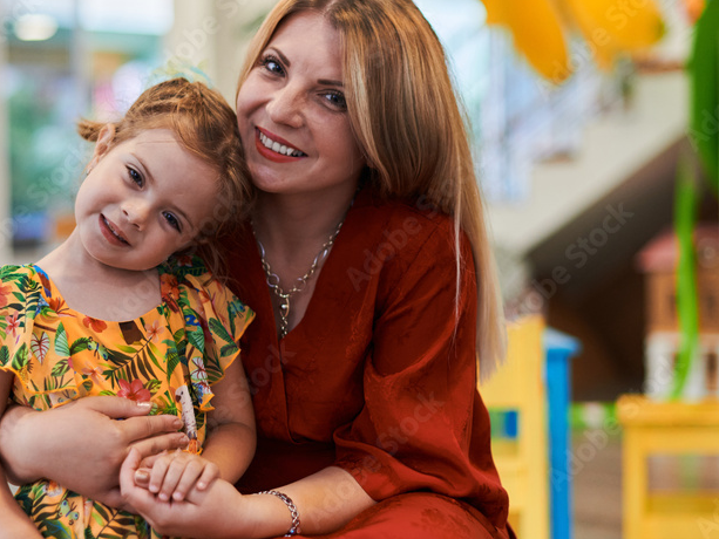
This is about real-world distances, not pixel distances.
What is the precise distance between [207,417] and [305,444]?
13 cm

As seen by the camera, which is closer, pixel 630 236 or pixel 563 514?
pixel 563 514

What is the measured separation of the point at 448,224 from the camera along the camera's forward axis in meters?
1.35

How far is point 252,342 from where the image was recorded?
4.38 ft

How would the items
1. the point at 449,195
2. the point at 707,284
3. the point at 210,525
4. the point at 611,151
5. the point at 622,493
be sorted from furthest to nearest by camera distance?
the point at 707,284, the point at 611,151, the point at 622,493, the point at 449,195, the point at 210,525

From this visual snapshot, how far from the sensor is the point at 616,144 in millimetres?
5992

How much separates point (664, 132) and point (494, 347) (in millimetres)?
4753

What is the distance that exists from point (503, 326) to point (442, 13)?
6270 millimetres

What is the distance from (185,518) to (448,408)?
1.09 ft

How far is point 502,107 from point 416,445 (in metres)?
5.68

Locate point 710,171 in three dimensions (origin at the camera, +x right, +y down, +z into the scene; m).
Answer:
(1.28, -0.36, 4.17)

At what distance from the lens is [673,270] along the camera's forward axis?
7314 millimetres

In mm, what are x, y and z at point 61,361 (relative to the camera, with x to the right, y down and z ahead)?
(-320, 99, 1175)

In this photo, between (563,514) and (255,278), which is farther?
(563,514)

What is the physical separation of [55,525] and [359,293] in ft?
1.44

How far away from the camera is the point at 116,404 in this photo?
1.17 meters

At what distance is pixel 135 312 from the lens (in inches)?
48.5

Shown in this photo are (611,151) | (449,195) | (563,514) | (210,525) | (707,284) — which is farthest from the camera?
(707,284)

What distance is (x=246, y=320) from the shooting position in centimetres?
131

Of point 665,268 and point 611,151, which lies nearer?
point 611,151

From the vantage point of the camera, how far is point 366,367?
51.4 inches

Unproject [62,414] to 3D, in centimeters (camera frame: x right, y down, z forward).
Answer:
(-31, 15, 115)

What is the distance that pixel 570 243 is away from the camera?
6636 mm
